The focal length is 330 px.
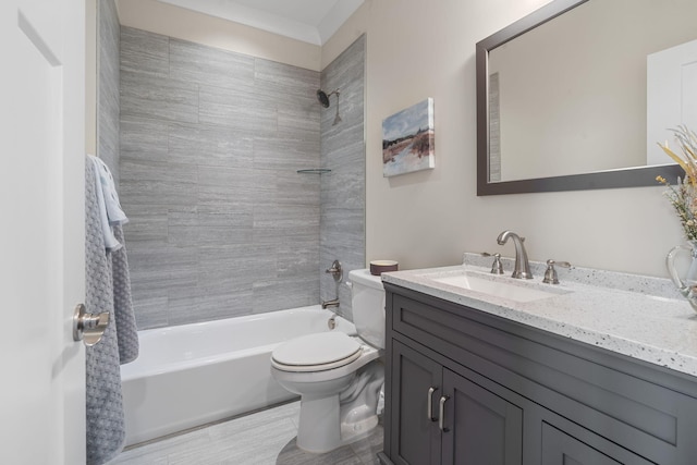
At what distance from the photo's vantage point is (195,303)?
2.48 meters

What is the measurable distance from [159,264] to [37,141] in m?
2.10

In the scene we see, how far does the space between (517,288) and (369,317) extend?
795mm

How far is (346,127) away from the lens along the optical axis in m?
2.54

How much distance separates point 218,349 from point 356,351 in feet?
4.31

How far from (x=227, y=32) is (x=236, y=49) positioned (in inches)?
5.3

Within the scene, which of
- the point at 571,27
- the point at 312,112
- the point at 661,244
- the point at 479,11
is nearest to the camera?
the point at 661,244

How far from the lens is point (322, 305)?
261cm

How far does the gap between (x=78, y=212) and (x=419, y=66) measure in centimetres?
173

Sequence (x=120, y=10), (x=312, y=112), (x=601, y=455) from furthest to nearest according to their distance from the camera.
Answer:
1. (x=312, y=112)
2. (x=120, y=10)
3. (x=601, y=455)

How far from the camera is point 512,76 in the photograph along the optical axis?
4.49 ft

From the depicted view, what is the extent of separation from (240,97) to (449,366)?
2469 millimetres

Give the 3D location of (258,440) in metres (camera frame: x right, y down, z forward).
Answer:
(-0.47, 1.10, 1.73)

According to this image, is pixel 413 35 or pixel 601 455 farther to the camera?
pixel 413 35

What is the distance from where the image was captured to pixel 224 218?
2.58 metres

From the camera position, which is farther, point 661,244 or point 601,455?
point 661,244

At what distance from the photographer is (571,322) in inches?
27.9

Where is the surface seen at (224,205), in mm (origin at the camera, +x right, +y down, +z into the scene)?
(-971, -214, 2576)

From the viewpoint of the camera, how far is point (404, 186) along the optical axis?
197 cm

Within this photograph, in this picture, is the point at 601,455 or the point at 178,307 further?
the point at 178,307

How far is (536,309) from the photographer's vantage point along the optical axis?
81 centimetres

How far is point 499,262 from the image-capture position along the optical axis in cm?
134

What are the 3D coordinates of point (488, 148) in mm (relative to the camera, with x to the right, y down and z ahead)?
(613, -368, 1438)
